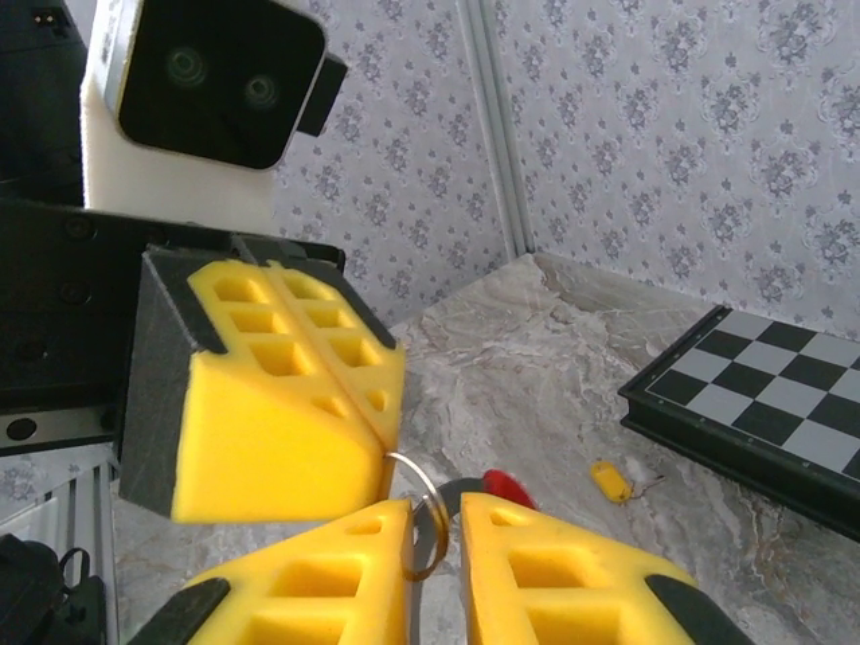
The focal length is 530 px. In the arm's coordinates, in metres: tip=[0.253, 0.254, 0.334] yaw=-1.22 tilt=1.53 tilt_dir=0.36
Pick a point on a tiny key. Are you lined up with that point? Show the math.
Tiny key: pixel (612, 480)
Where the gripper would land if lowered vertically: below the image
Gap right in the image ~ 0.089 m
Gap up in the image ~ 0.278 m
Image right, in the arm's axes = (cos(yaw), sin(yaw)) = (cos(-1.22), sin(-1.22)) = (0.344, -0.939)
Image up, in the arm's axes = (-sin(yaw), cos(yaw)) = (0.939, 0.344)
Move = gap right * image right + gap up * image up = 0.089 * (0.344, -0.939) + 0.278 * (0.939, 0.344) = (0.292, 0.012) m
Goal = tip + move = (0.253, 0.254) + (0.292, 0.012) = (0.545, 0.266) m
Distance to move = sqrt(0.292**2 + 0.012**2) = 0.292 m
Lined up (within 0.02 m)? 0.292 >= 0.02, so no
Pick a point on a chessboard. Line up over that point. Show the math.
Chessboard: pixel (766, 417)
Where the gripper would land if lowered vertically: below the image
Gap right in the image ~ 0.221 m
Gap up in the image ~ 0.279 m
Image right, in the arm's axes = (cos(yaw), sin(yaw)) = (cos(-1.22), sin(-1.22)) = (0.344, -0.939)
Image up, in the arm's axes = (-sin(yaw), cos(yaw)) = (0.939, 0.344)
Move = gap right * image right + gap up * image up = 0.221 * (0.344, -0.939) + 0.279 * (0.939, 0.344) = (0.338, -0.112) m
Goal = tip + move = (0.253, 0.254) + (0.338, -0.112) = (0.591, 0.142) m
Distance to move = sqrt(0.338**2 + (-0.112)**2) = 0.356 m
Already lined up (within 0.02 m)? 0.356 >= 0.02, so no
